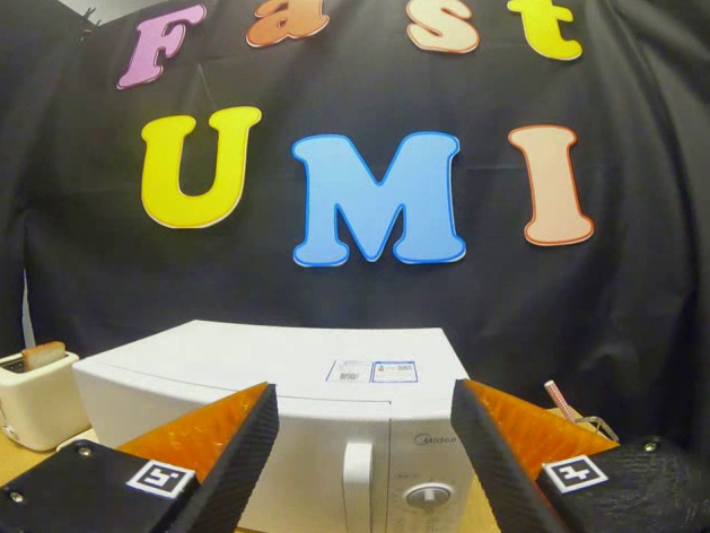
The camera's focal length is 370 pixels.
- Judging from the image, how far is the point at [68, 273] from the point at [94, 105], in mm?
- 541 mm
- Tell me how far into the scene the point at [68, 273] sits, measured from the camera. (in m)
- 0.75 m
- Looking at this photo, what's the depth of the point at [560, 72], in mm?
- 652 mm
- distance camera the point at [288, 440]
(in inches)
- 10 in
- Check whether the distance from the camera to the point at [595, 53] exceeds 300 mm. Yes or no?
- Yes
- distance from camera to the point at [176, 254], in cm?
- 74 cm
